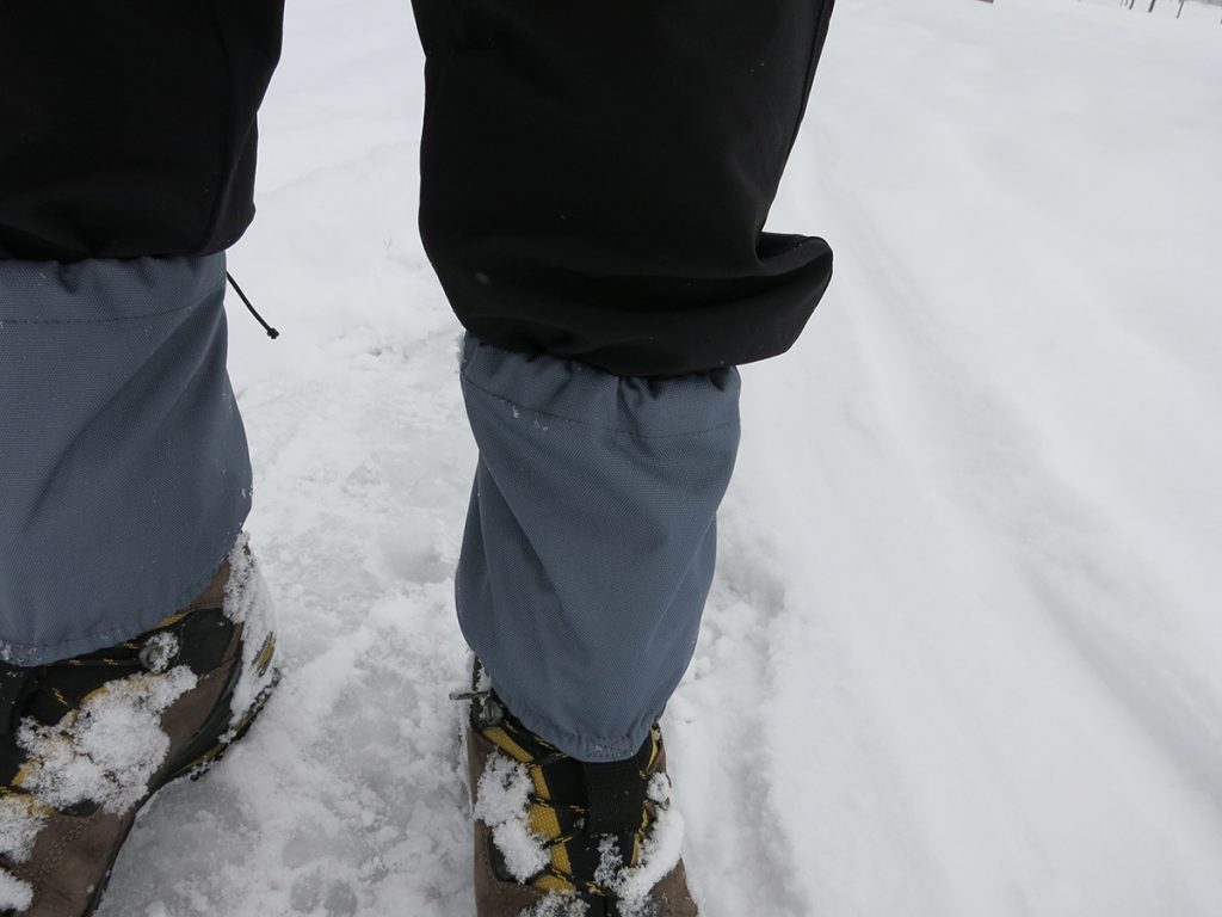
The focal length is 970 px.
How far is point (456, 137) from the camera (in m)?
0.421
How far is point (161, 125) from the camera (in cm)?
44.2
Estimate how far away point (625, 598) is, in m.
0.469
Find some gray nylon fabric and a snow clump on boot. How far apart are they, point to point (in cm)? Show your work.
Gray nylon fabric: pixel (592, 539), depth ≈ 45.9 cm
Snow clump on boot: pixel (104, 744), depth ≈ 50.4 cm
Difference in the image plane ≈ 27.8 cm
Depth difference = 50.4 − 45.9 = 4.5 cm
Straight-line distance = √(difference in the image plane² + depth difference²) = √(27.8² + 4.5²) = 28.2 cm
